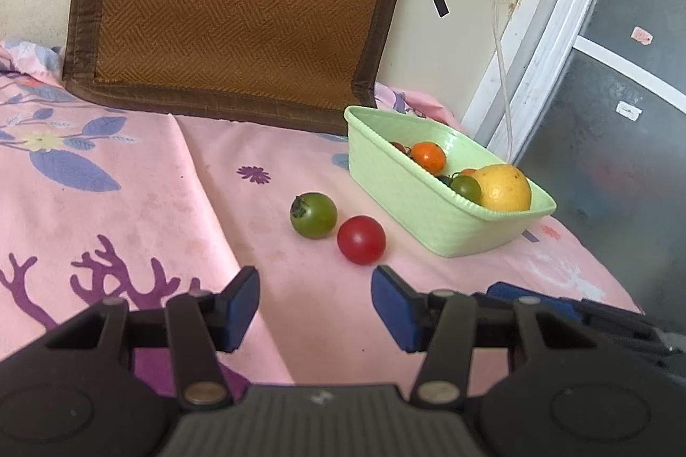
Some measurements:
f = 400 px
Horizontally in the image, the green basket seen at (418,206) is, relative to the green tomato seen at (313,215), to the right.
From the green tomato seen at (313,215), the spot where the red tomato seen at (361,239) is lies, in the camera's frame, 28 mm to the right, 14 mm down and 4 mm back.
